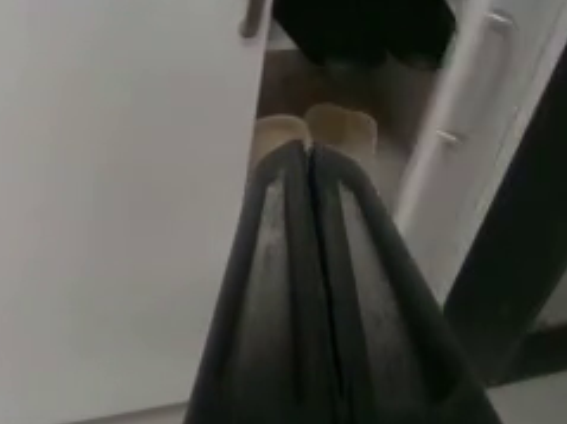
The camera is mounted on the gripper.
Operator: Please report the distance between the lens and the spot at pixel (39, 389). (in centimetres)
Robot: 69.6cm.
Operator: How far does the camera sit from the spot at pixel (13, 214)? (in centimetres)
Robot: 53.1cm.
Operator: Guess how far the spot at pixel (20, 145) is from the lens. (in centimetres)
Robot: 49.1cm.
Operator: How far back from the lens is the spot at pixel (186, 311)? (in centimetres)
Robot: 68.6cm.
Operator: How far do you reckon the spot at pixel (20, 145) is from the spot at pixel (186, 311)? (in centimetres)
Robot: 24.8cm.
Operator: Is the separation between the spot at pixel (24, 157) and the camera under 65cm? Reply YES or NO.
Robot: YES.
